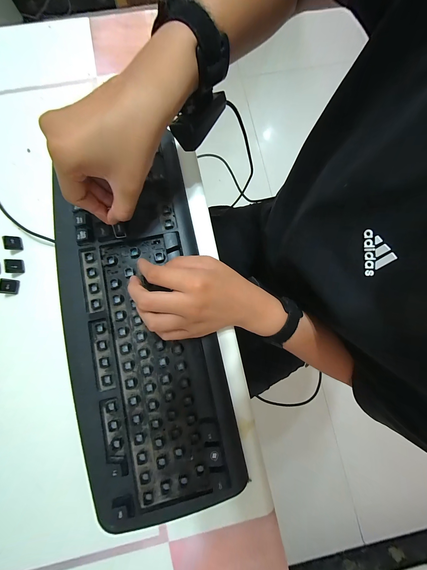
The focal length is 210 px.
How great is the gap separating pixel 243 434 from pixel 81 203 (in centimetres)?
29.8

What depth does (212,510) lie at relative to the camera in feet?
0.701

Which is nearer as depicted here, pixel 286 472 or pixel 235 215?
pixel 235 215

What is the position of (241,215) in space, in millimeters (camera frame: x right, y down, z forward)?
(71, -176, 536)

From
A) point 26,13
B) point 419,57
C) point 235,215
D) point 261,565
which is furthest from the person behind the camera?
point 26,13

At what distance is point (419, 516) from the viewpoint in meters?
0.840

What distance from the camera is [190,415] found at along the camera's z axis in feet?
0.750

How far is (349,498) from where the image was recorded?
2.896 ft

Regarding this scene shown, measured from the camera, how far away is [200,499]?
214 mm

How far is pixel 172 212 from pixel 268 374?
1.380 feet

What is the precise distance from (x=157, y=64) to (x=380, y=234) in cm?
22.7

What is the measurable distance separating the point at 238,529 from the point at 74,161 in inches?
15.42

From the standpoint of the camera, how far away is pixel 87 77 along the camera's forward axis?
1.021 ft

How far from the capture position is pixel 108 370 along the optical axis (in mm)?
234

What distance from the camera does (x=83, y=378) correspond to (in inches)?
9.17

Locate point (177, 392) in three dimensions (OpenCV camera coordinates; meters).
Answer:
(-0.041, 0.120, 0.234)

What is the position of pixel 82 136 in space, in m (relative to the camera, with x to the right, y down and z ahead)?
(-0.099, -0.112, 0.158)

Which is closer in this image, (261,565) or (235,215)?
(261,565)

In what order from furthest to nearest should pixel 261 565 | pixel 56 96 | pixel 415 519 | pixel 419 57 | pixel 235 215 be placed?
pixel 415 519 > pixel 235 215 > pixel 56 96 > pixel 261 565 > pixel 419 57

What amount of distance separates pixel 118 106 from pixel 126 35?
1.019 feet

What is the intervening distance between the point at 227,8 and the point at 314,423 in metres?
1.345

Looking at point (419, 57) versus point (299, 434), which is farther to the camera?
point (299, 434)

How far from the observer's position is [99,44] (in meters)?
0.321
